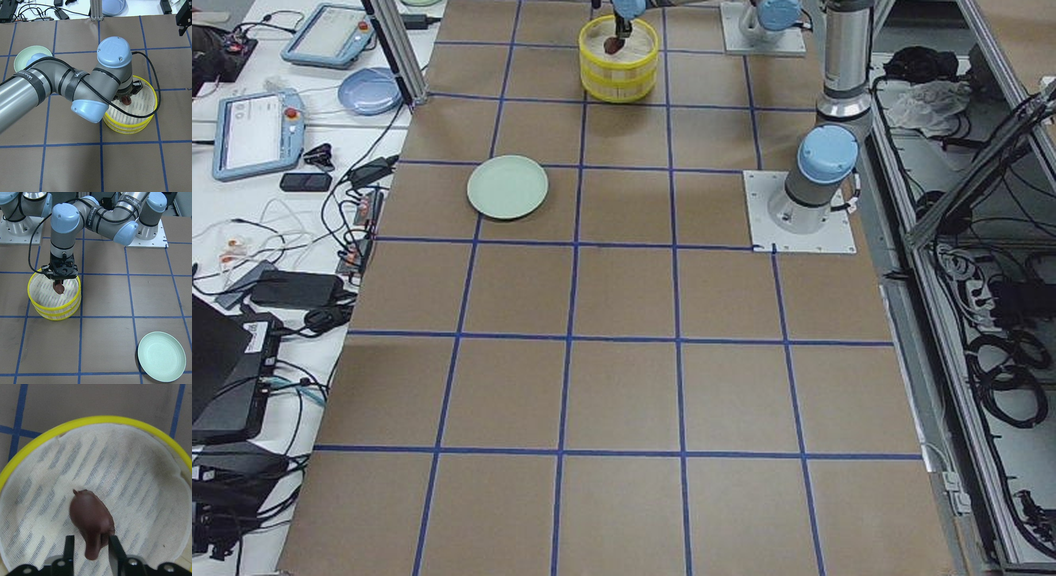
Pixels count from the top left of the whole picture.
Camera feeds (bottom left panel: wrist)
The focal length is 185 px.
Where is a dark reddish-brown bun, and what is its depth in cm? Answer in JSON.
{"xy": [90, 518], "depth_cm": 16.9}
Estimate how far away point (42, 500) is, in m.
0.194
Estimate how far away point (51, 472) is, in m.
0.192
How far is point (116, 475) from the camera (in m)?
0.206
